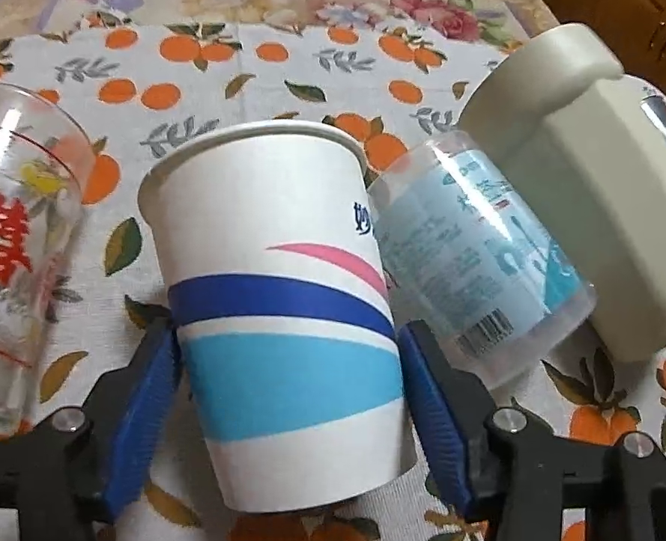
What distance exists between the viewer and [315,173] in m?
0.103

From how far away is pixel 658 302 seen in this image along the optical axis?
0.469ft

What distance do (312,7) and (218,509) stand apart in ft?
2.745

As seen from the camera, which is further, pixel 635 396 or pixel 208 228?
pixel 635 396

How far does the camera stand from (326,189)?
4.08 inches

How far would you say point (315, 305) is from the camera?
96 mm

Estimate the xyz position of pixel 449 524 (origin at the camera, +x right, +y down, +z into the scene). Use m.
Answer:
(0.042, 0.091, 0.142)

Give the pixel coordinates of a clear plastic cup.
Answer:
[476,268]

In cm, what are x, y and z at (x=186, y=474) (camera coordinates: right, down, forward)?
(-4.5, 6.7, 13.3)

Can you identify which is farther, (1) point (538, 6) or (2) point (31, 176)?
(1) point (538, 6)

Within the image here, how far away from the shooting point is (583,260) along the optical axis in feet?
0.546

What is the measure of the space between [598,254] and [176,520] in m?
0.177

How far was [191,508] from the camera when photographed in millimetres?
128

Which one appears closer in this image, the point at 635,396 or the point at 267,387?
the point at 267,387

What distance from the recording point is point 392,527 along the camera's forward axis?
138 mm

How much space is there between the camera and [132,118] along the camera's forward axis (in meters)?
0.197

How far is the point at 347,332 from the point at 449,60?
0.810 feet

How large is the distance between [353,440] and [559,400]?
123mm

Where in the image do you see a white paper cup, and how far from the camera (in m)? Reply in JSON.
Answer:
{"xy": [289, 313], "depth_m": 0.095}
